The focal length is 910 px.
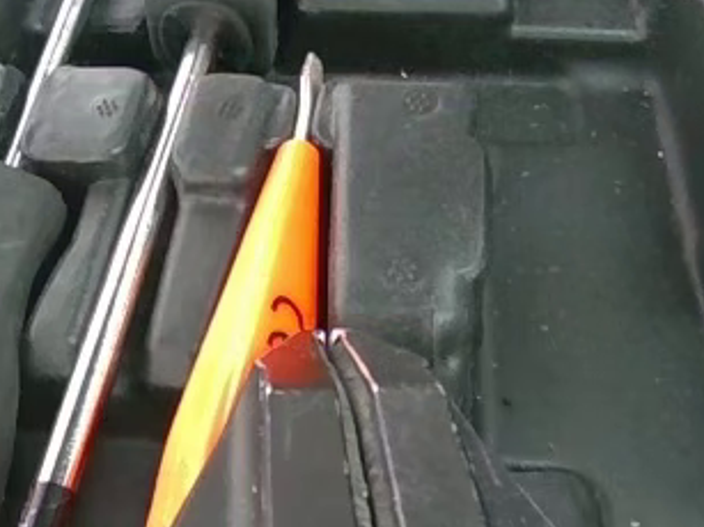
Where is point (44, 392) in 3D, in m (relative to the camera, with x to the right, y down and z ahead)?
(-0.038, 0.016, 0.109)

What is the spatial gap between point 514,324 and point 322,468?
0.212 ft

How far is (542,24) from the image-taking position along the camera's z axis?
153 millimetres

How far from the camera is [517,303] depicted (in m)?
0.129

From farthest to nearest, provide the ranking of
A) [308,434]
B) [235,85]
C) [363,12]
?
[363,12], [235,85], [308,434]

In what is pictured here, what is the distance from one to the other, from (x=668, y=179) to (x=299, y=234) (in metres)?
0.060

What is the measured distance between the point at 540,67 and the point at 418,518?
107 mm

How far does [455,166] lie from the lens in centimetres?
12.1

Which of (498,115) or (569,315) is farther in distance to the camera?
(498,115)

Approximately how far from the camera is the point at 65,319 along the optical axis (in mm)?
113

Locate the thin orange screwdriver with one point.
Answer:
[251, 317]

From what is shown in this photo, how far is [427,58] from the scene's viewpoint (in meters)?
0.156

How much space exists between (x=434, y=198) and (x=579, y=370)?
30 millimetres

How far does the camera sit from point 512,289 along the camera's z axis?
13.0 centimetres

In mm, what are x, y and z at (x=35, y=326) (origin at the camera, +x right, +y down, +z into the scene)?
(-40, 8, 113)

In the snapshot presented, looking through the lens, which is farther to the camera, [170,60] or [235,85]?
[170,60]

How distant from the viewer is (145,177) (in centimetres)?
12.6

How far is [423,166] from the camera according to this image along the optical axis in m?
0.121
